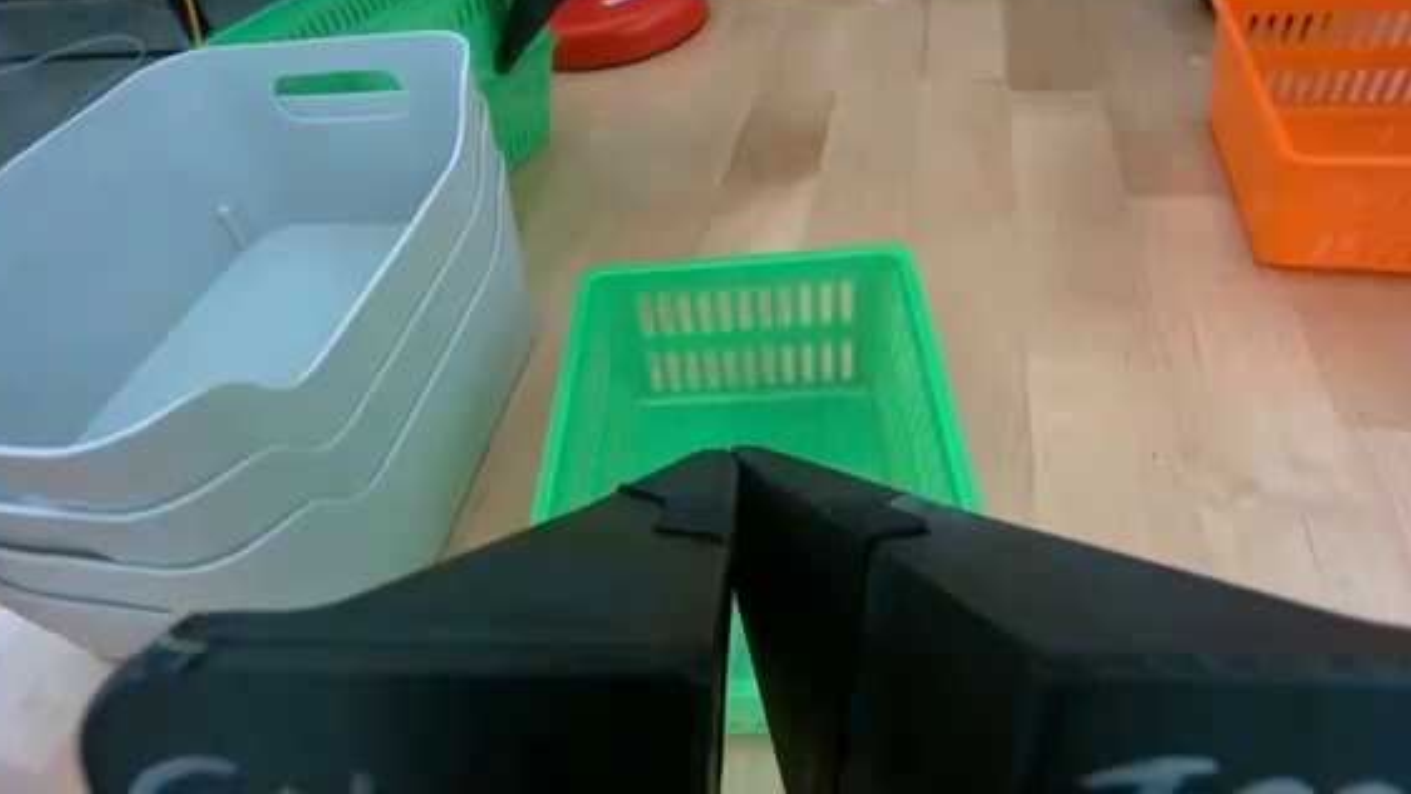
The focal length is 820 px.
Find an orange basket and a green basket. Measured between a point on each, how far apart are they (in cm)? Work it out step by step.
Orange basket: at (1334, 51), depth ≈ 38.6 cm
Green basket: at (769, 353), depth ≈ 31.0 cm
Gap across the image ≈ 31.7 cm
Depth gap = 38.6 − 31.0 = 7.6 cm
Distance = √(gap across the image² + depth gap²) = √(31.7² + 7.6²) = 32.6 cm
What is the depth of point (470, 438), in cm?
30.2
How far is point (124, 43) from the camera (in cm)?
339.4
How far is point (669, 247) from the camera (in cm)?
40.5
